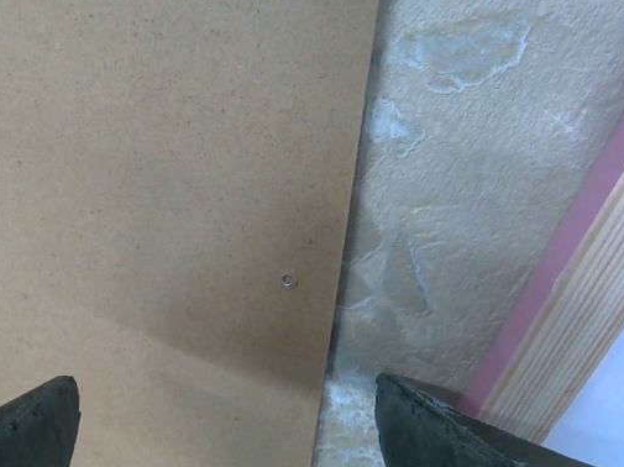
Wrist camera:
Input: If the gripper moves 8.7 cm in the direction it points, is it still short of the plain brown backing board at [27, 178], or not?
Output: No
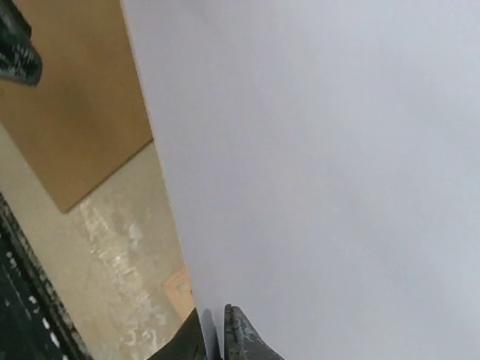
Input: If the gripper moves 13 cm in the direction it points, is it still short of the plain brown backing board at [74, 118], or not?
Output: Yes
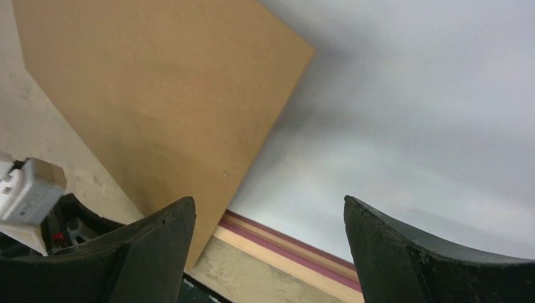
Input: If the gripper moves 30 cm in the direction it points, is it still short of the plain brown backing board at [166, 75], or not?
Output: No
